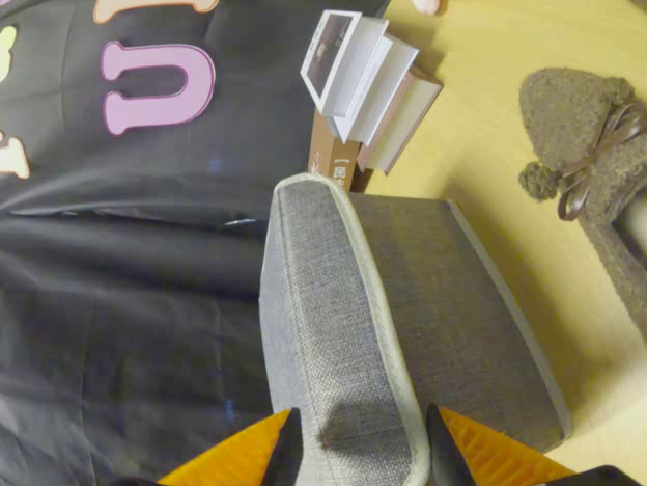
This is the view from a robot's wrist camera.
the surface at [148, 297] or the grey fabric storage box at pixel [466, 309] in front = the grey fabric storage box at pixel [466, 309]
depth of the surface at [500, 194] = 279 millimeters
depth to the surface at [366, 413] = 127 millimeters
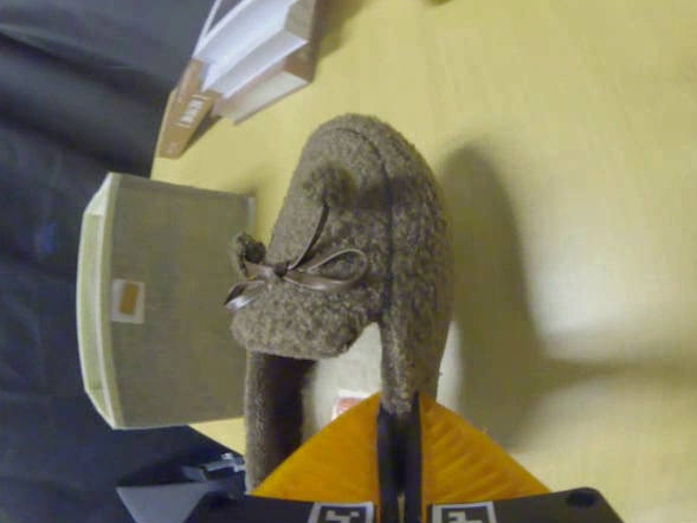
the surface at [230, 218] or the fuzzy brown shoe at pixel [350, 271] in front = the fuzzy brown shoe at pixel [350, 271]
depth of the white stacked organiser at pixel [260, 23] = 359 millimeters
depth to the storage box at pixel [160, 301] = 343 millimeters
